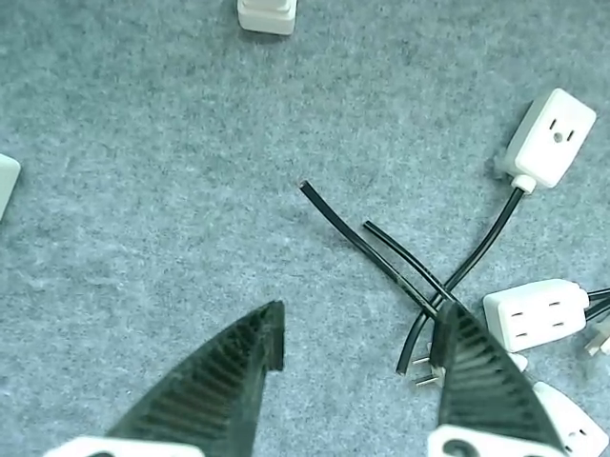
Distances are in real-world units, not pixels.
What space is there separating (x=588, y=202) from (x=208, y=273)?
22.6cm

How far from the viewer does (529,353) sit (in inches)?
10.06

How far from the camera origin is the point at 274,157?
0.236 m

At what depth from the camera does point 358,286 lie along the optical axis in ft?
0.797

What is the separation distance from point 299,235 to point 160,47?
4.89 inches

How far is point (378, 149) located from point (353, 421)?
0.508ft

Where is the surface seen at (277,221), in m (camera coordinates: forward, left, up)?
(0.237, 0.021, 0.004)

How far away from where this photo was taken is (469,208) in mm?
249

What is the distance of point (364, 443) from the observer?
0.808 ft

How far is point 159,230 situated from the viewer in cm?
23.0

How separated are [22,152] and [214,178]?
9.8cm

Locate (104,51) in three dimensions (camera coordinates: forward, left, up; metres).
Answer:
(0.225, 0.111, 0.092)

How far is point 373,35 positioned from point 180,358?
207 millimetres

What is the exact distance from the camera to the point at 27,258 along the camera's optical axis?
0.731ft

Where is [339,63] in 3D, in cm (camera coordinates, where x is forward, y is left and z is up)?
(23.9, -1.3, 9.2)

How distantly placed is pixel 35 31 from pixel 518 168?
26.4 cm

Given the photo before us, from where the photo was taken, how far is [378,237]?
0.784 ft

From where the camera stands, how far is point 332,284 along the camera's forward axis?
241 millimetres
